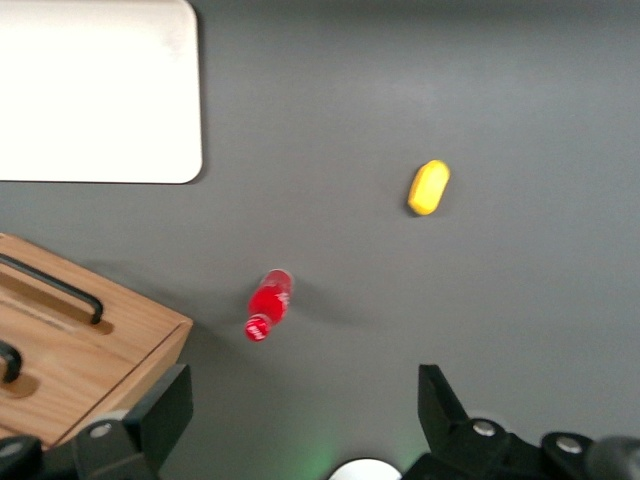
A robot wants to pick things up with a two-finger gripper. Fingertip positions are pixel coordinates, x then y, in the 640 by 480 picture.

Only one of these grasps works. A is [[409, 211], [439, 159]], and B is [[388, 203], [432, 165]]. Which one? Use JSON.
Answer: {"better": "A", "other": "finger_hits_object"}

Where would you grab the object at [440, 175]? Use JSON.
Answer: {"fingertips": [[404, 205], [449, 169]]}

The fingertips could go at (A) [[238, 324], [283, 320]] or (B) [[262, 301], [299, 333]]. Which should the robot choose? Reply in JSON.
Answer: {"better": "A", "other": "slips"}

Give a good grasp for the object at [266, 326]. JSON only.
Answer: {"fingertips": [[242, 314], [279, 328]]}

